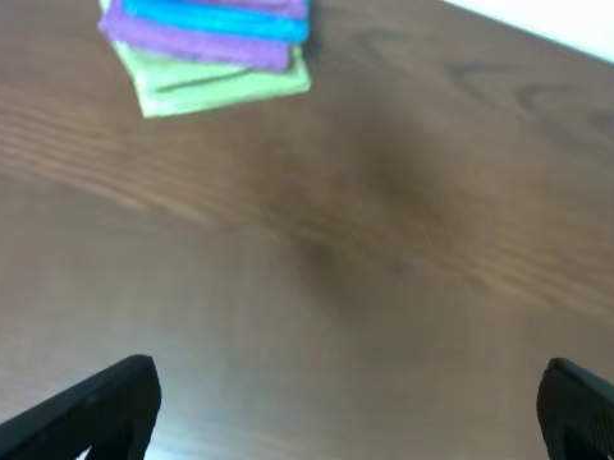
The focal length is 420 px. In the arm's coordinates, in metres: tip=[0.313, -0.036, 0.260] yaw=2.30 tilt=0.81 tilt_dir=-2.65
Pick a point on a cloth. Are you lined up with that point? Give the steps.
Cloth: pixel (252, 26)
Going straight down, the gripper lands at: (262, 370)
Error right in the image ≈ -0.033 m
Error up in the image ≈ 0.263 m
Image right, in the arm's axes = (cos(yaw), sin(yaw)) = (cos(2.30), sin(2.30)) = (-0.666, 0.746)
Image up, in the arm's axes = (-sin(yaw), cos(yaw)) = (-0.746, -0.666)
Move = error right × image right + error up × image up = -0.033 × (-0.666, 0.746) + 0.263 × (-0.746, -0.666) = (-0.174, -0.200) m
Goal = tip + move = (0.313, -0.036) + (-0.174, -0.200) = (0.139, -0.236) m
Length of the move = √((-0.174)² + (-0.200)²) = 0.265 m
Lined up (within 0.02 m)? 0.265 ≥ 0.02, so no
